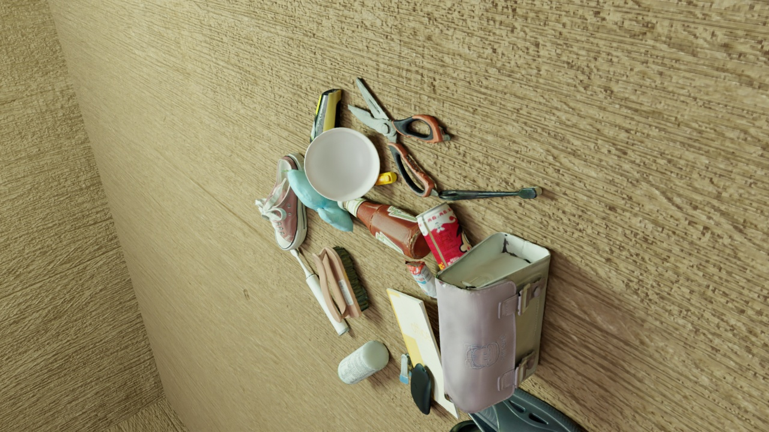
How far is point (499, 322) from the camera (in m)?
0.655
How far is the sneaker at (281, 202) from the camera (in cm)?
111.2
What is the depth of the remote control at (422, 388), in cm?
97.6
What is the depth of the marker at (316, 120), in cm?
96.5
